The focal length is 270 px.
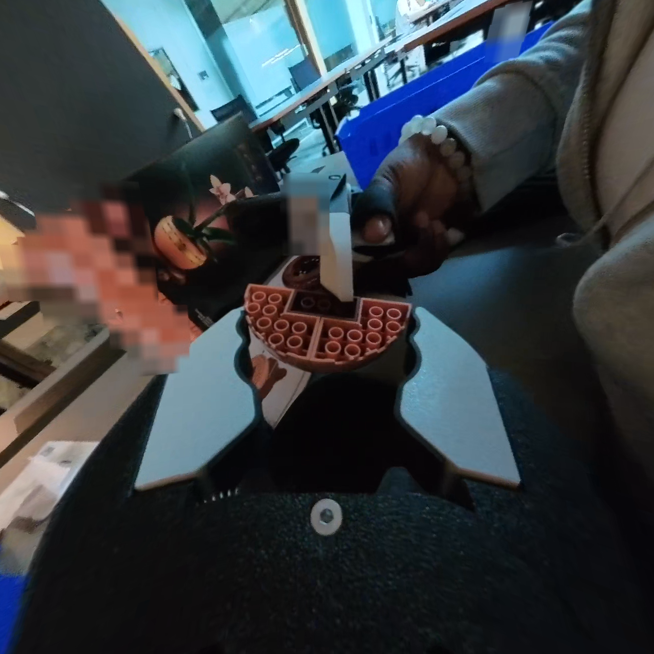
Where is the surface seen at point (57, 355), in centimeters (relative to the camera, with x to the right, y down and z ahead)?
(-255.1, 26.9, 259.9)

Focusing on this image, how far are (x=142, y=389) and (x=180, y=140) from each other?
373 millimetres

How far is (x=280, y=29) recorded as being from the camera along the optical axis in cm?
388.0

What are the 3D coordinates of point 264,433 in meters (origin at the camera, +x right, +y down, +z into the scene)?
(-0.052, 0.087, 0.226)

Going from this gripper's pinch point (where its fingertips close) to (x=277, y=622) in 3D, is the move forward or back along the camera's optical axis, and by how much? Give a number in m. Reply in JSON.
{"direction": "back", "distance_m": 0.105}

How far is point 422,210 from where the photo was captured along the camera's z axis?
201mm

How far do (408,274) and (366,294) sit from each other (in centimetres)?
3.6

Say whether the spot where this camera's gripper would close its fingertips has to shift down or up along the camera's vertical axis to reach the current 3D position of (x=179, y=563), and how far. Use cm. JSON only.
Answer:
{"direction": "down", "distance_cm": 4.7}

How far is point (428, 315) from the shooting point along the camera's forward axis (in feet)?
0.38

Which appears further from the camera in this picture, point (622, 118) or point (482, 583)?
point (622, 118)

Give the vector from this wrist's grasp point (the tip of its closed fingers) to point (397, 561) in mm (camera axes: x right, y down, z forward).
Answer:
(11, 47, -100)

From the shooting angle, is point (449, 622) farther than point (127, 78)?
No

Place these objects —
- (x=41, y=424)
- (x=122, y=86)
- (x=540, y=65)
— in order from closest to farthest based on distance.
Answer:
(x=540, y=65) → (x=122, y=86) → (x=41, y=424)

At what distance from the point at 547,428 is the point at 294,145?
341.0 centimetres

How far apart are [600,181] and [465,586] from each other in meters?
0.18

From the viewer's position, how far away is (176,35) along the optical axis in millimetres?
3876

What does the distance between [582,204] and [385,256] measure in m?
0.11

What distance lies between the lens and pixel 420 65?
3.62 meters

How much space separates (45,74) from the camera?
1.068 feet

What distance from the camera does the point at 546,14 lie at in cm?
134.3

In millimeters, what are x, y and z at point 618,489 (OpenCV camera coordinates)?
(133, 74, 125)

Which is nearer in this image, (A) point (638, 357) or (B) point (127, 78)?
(A) point (638, 357)

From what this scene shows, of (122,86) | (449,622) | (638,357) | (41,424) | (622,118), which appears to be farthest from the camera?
(41,424)

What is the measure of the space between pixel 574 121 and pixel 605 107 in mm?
12

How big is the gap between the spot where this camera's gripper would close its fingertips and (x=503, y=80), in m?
0.21

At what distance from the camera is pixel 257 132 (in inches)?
90.50

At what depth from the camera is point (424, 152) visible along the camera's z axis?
0.649ft
